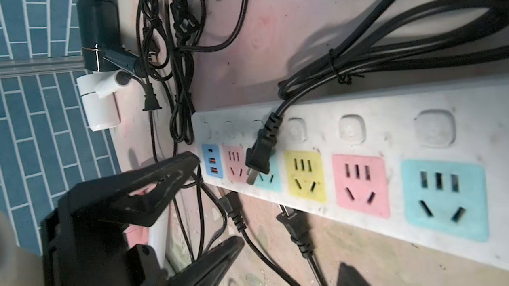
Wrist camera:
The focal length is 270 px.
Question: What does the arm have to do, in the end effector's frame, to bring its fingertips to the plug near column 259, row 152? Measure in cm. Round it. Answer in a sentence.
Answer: The hand-frame displacement from the fingertips to the plug near column 259, row 152 is 1cm right, 2cm down and 11cm forward.

